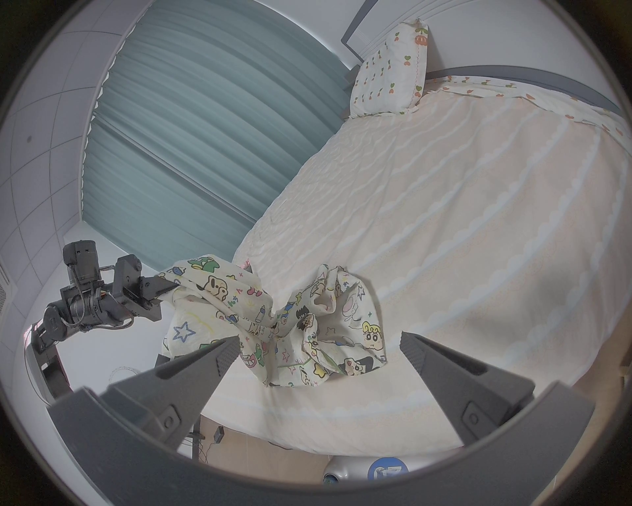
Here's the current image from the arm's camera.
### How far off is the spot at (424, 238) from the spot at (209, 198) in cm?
187.9cm

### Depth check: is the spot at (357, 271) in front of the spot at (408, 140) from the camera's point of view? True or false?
true

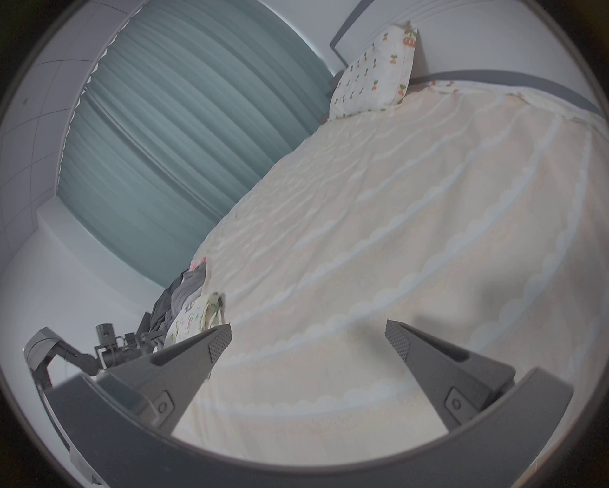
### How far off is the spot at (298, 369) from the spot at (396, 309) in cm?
11.7cm

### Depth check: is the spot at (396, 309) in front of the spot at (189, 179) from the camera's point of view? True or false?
true

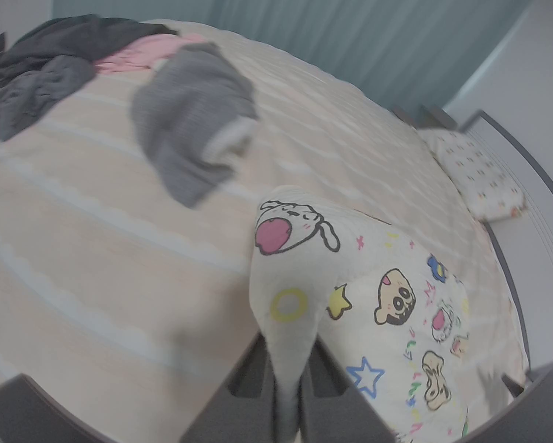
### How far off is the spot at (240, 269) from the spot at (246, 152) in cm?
14.1cm

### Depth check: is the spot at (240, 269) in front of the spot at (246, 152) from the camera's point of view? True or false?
true

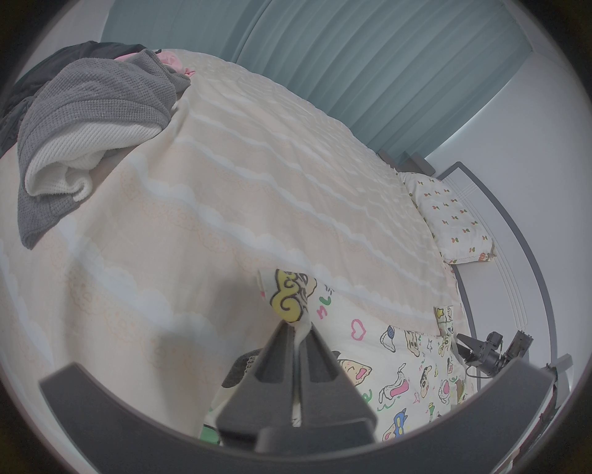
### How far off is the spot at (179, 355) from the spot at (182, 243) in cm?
6.8cm

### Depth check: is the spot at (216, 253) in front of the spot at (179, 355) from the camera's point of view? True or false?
false

